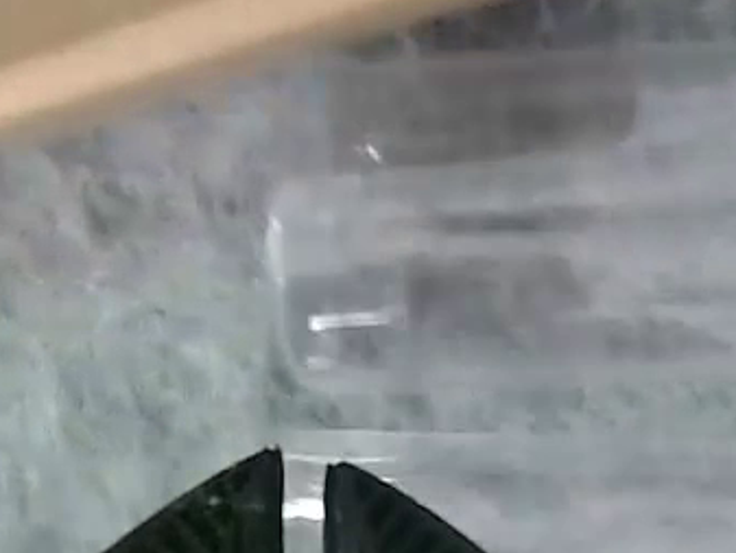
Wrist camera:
The depth at the point at x=350, y=272 is 0.158 meters.
Looking at the point at x=105, y=366 and the point at x=232, y=527, the one further back is the point at x=105, y=366.
From the lens, the point at x=311, y=64 is about 0.153 meters away.
Measured from the camera, the farther of the point at x=328, y=280 and the point at x=247, y=486 is the point at x=328, y=280.
The distance from the camera to the point at x=507, y=228 is 0.152 meters.
